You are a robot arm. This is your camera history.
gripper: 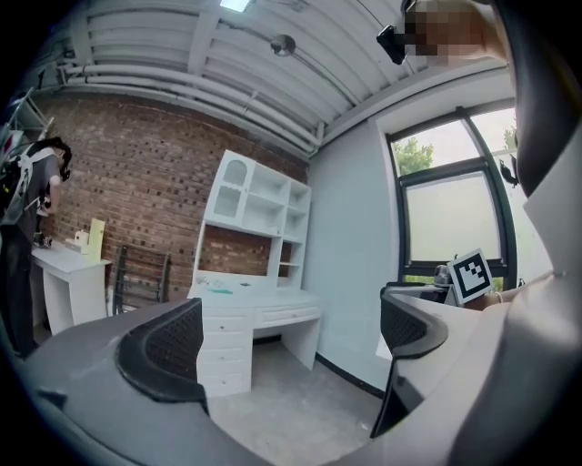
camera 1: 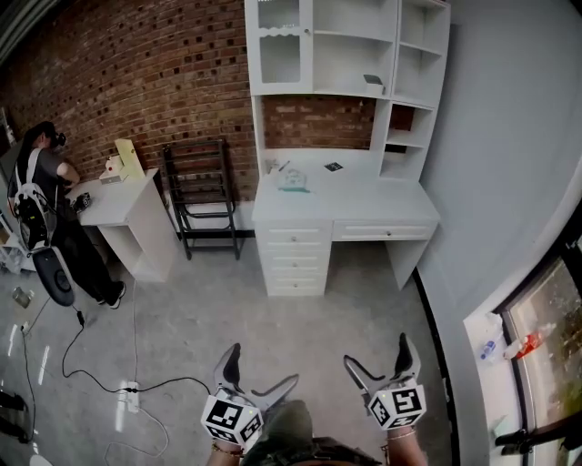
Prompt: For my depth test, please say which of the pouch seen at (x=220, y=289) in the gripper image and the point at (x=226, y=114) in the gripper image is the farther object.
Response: Looks like the point at (x=226, y=114) in the gripper image.

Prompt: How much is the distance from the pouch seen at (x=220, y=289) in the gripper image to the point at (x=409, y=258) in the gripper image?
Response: roughly 154.4 cm

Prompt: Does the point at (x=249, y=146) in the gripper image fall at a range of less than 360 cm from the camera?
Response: yes

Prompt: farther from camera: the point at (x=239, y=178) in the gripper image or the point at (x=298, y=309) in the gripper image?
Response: It would be the point at (x=239, y=178) in the gripper image.

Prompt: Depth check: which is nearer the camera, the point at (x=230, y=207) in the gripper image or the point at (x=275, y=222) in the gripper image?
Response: The point at (x=230, y=207) in the gripper image is closest.

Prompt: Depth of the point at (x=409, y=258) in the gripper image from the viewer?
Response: 99.9 cm.

